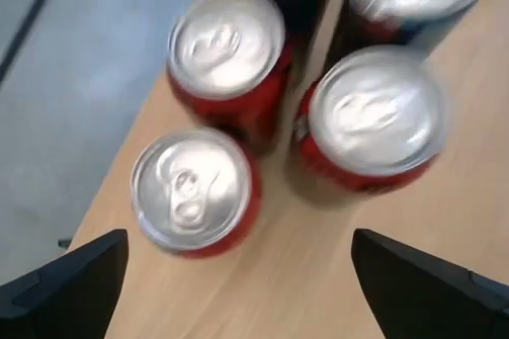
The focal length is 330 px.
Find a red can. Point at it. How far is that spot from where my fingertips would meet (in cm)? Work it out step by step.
Where the fingertips would meet: pixel (236, 243), depth ≈ 11.0 cm
Red can: pixel (229, 61), depth ≈ 14.3 cm
Ahead = object depth - fingertip depth = 14.3 - 11.0 = 3.3 cm
Right of the fingertips ≈ 0.0 cm
Down from the fingertips ≈ -7.3 cm
Straight-line distance = √(ahead² + right² + down²) = √(3.3² + 0.0² + (-7.3)²) = 8.0 cm
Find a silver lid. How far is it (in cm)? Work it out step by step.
Position in the image: (190, 175)
Edges: (132, 200), (250, 180)
Size in pixels = √((250 - 132)² + (200 - 180)²) = 120 px
Actual size ≈ 5.3 cm
Distance from the camera = focal length × actual size / size in pixels = 330 × 5.3 / 120 = 14.6 cm
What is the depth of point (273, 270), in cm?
24.7
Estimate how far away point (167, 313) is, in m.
0.26
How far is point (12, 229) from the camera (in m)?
1.36
